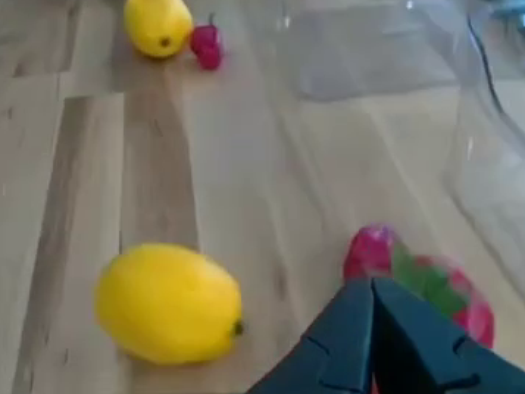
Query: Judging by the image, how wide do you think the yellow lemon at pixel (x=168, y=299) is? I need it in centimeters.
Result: 6.1 cm
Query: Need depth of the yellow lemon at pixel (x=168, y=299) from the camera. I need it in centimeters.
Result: 20.2 cm
